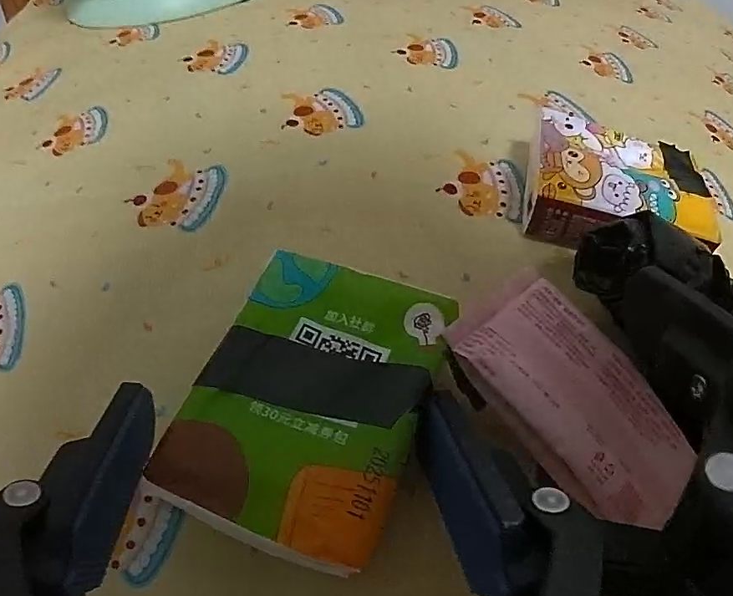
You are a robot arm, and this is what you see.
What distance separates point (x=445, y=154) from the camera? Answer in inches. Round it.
Approximately 8 in.

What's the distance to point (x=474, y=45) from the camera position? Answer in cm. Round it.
About 27 cm from the camera.

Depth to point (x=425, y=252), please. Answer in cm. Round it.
It's about 17 cm away.

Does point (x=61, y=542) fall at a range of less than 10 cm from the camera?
Yes

